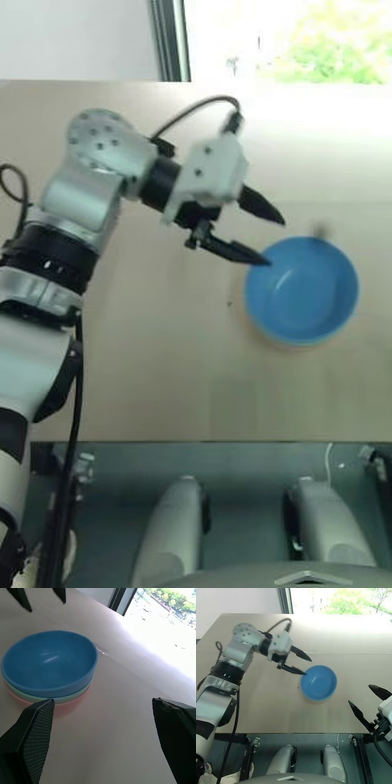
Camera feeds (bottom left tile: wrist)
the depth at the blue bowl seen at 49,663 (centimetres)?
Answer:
approx. 30.2 centimetres
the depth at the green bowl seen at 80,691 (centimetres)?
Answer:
approx. 23.8 centimetres
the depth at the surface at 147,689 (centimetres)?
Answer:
approx. 40.8 centimetres
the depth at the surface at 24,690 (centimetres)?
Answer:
approx. 19.9 centimetres
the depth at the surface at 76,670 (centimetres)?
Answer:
approx. 30.1 centimetres
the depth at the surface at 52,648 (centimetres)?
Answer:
approx. 30.2 centimetres
